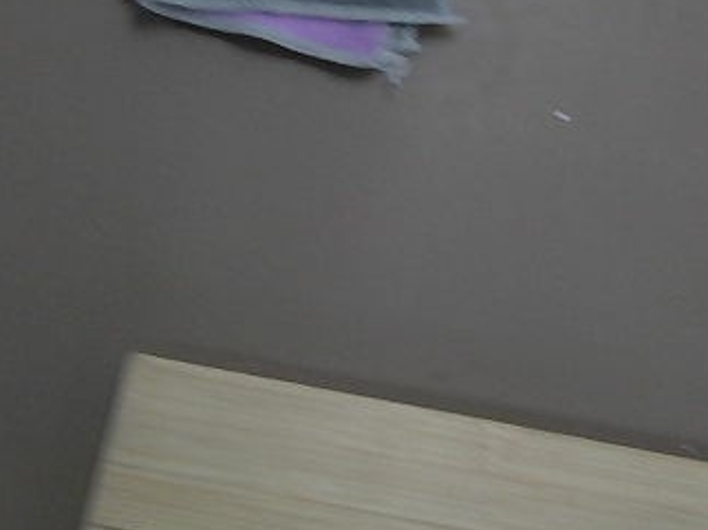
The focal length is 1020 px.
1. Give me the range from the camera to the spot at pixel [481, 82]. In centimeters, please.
43.1
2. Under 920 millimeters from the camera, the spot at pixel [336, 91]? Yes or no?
yes
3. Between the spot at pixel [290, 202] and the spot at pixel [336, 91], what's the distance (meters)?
0.051
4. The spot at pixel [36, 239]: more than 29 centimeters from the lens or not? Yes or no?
yes
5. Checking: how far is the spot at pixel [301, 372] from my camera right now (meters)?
0.410
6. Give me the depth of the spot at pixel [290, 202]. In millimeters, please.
418
